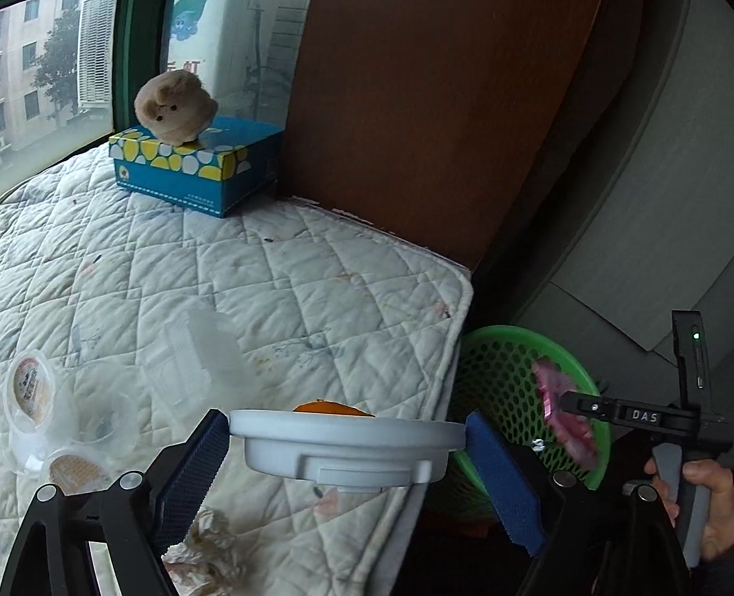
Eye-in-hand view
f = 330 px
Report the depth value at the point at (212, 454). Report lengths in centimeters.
9.0 cm
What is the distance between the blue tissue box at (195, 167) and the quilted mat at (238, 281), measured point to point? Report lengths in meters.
0.154 m
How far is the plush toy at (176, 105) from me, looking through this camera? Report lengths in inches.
10.5 in
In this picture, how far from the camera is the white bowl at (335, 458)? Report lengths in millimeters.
89 mm
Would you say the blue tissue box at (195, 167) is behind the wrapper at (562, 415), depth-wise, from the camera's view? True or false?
True
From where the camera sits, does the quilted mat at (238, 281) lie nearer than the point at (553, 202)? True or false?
True
